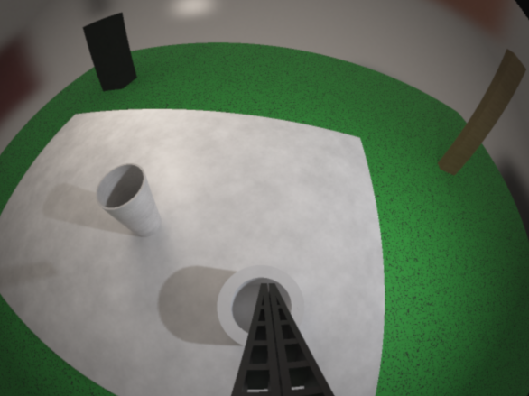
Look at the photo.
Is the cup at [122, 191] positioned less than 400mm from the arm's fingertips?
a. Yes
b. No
a. Yes
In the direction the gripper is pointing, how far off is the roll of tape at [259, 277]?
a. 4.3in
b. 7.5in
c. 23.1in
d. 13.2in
a. 4.3in
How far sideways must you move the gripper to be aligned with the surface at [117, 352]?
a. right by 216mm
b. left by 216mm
b. left by 216mm
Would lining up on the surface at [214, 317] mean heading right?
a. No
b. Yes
a. No
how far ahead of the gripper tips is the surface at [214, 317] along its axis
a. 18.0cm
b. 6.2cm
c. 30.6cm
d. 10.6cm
d. 10.6cm
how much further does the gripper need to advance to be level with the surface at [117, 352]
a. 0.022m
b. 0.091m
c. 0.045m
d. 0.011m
c. 0.045m
